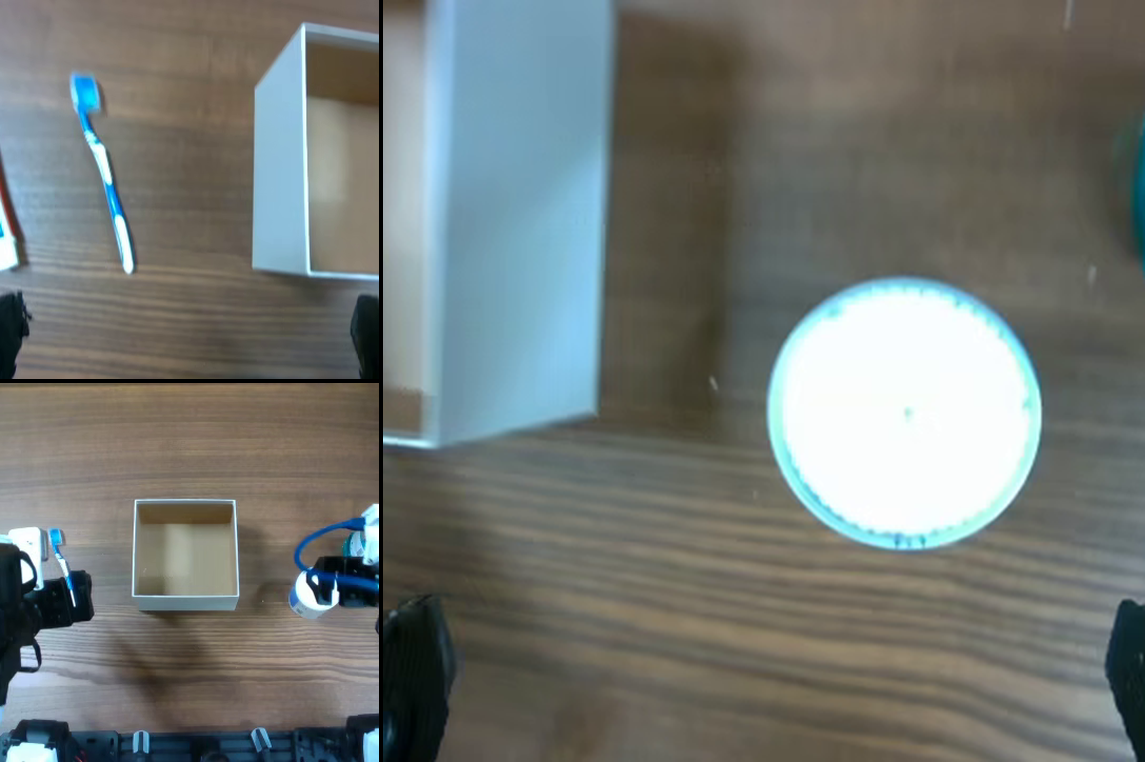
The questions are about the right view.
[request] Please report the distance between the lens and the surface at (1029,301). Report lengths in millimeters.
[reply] 266
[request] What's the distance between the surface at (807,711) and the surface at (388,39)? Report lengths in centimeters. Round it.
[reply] 37
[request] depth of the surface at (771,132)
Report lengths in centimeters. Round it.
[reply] 29
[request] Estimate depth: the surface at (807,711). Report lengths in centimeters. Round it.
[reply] 30
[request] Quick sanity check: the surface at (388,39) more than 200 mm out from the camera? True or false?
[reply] true
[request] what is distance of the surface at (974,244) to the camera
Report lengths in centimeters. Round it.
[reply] 27
